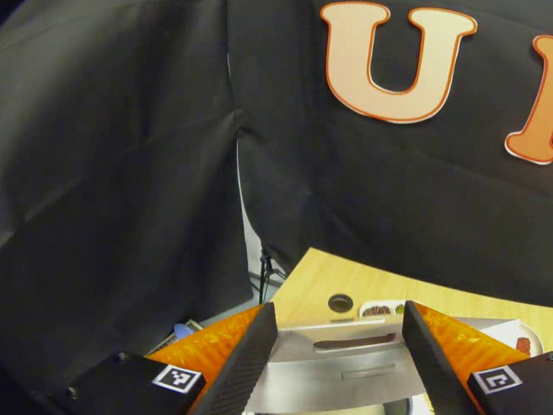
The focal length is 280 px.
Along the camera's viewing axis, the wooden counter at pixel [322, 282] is 59.1 cm out.
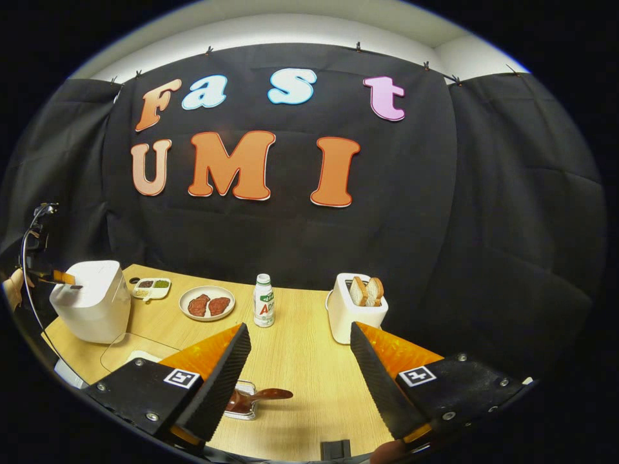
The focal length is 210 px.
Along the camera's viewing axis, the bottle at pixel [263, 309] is 52.2 cm out.
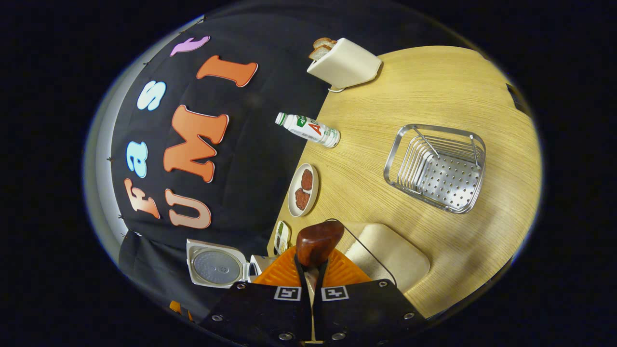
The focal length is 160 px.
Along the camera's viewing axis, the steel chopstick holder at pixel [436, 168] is 16.4 cm out.
